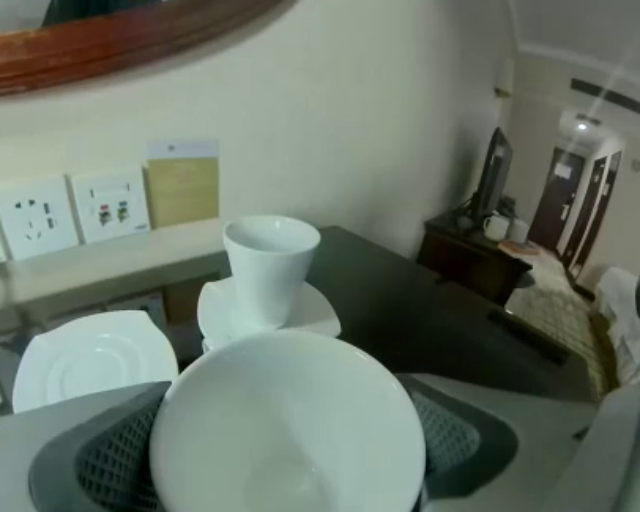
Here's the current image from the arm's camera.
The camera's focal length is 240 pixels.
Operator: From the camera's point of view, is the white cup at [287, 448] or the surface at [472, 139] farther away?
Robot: The surface at [472, 139].
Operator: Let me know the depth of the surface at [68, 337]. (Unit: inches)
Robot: 5.4 in.
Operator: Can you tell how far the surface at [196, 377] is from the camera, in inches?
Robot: 3.2 in.
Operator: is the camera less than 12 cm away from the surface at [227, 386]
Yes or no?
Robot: Yes.
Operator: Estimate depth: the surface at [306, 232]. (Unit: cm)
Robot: 22.4 cm.
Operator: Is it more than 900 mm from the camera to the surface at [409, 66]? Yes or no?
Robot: No.
